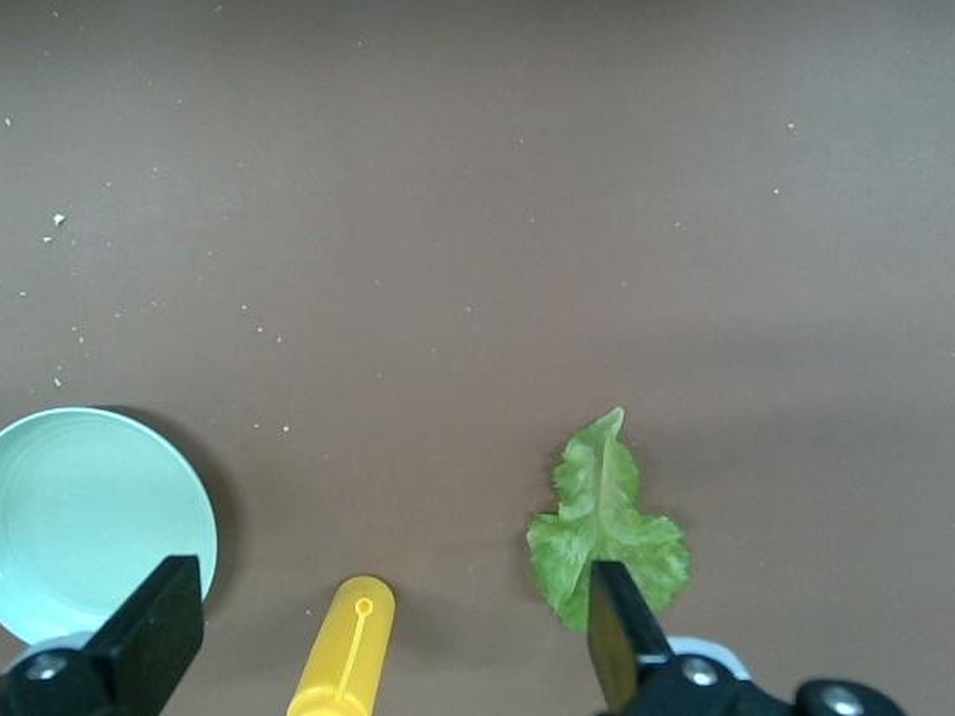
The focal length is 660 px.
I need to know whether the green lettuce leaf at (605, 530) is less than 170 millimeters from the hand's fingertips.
no

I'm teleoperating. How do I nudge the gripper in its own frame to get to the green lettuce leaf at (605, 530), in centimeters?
right by 13.1 centimeters, then down by 12.0 centimeters, then forward by 30.7 centimeters

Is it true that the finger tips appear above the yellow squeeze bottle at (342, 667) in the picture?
yes

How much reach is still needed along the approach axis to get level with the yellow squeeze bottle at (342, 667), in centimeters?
~21.0 centimeters

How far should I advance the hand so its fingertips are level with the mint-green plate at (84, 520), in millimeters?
~332 millimeters

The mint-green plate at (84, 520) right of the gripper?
no

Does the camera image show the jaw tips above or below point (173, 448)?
below

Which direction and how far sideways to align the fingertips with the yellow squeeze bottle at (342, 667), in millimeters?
left by 48 millimeters

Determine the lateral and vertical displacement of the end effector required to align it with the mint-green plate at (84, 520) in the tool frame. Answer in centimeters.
left by 26.4 centimeters, then down by 12.2 centimeters

